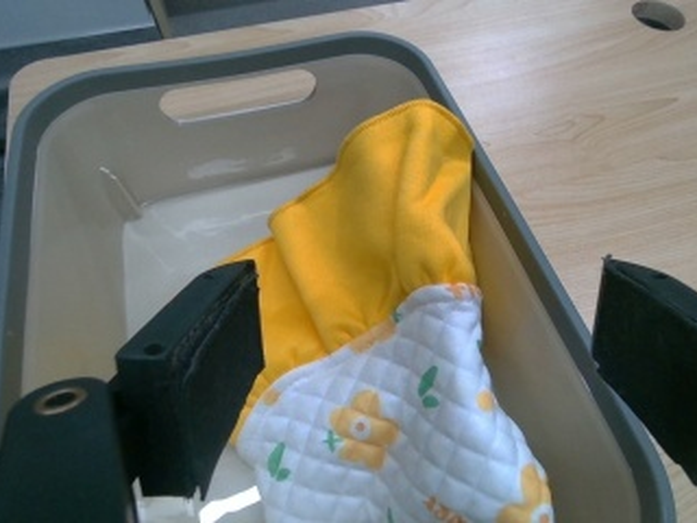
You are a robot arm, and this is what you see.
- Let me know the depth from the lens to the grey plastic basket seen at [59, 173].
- 23.2 centimetres.
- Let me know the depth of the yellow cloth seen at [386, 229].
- 18.4 centimetres.
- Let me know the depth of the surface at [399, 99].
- 26.5 centimetres.
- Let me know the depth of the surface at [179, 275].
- 27.4 centimetres.
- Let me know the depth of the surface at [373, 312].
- 20.0 centimetres.
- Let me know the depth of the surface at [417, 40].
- 39.6 centimetres.
